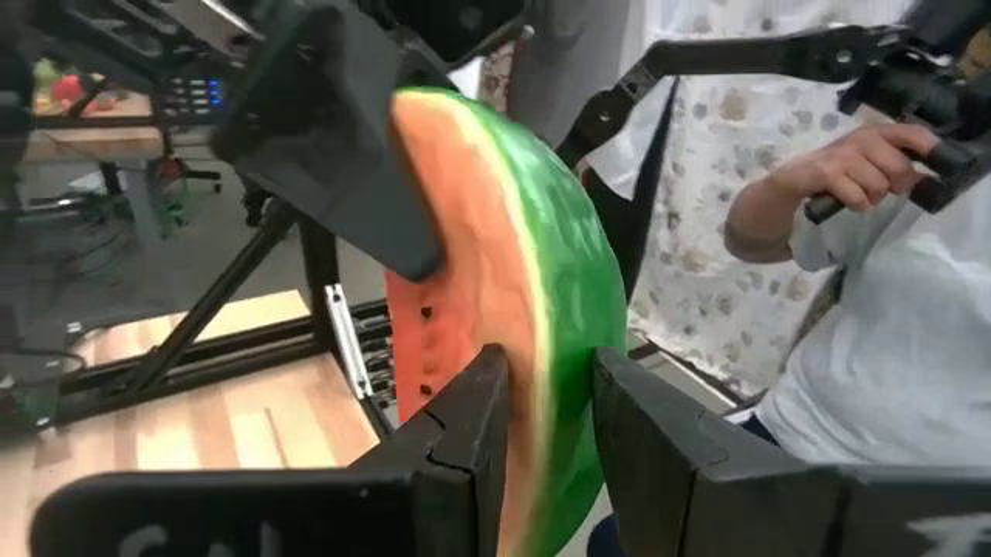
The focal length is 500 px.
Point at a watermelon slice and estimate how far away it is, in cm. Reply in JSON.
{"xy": [524, 293], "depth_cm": 10.1}
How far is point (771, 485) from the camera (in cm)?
4.4
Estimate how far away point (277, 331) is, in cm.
70.8
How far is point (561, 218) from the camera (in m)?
0.11
